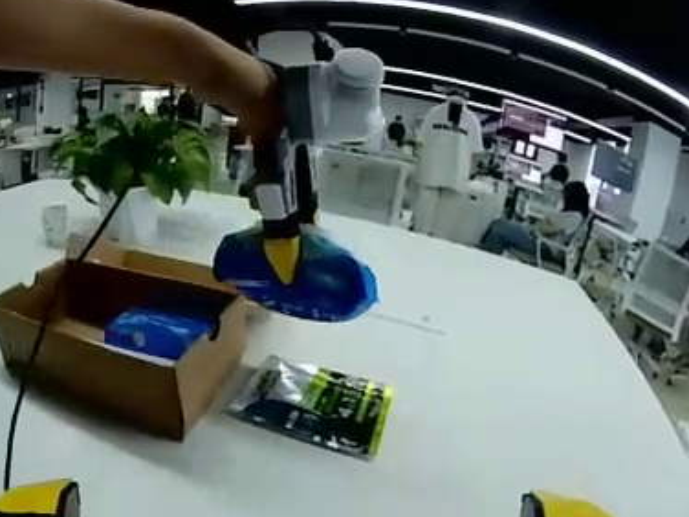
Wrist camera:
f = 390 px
To place the dark green packet at the potted plant, which direction across the image would it travel, left or right?
left
To get to the potted plant, which way along the depth axis does the open cardboard shoe box seen at [107, 374] move, closer to the camera or farther from it?
farther
Which side of the open cardboard shoe box seen at [107, 374] is the dark green packet on in the image, left or right?
right
To get to the potted plant, does the open cardboard shoe box seen at [107, 374] need to travel up or down in the frame?
up
If a person carried the dark green packet to the potted plant, would they be moving it farther from the camera or closer to the camera?
farther
